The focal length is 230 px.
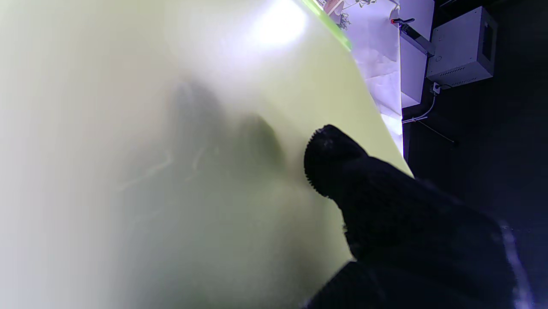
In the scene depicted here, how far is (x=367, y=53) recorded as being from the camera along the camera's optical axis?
38.90 inches

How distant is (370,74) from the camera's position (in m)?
0.96

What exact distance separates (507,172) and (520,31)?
3.843 feet

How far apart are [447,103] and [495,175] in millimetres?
747

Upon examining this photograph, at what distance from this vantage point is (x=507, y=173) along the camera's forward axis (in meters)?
1.73

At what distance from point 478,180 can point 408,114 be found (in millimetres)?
781

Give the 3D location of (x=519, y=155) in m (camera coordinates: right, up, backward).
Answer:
(1.865, 0.018, -1.701)

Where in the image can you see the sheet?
(170, 171)

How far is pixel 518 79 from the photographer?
1.80 meters

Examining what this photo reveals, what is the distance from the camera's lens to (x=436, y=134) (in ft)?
7.12

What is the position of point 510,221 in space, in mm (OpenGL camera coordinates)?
(1751, -462, -1655)

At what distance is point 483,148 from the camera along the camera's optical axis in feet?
6.18

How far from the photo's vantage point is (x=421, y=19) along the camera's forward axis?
2015 millimetres

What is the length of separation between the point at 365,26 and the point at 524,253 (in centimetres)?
189.0

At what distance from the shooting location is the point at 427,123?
2.24m

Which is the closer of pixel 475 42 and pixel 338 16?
pixel 338 16

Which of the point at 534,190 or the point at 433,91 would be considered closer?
the point at 534,190

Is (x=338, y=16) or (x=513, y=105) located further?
(x=513, y=105)
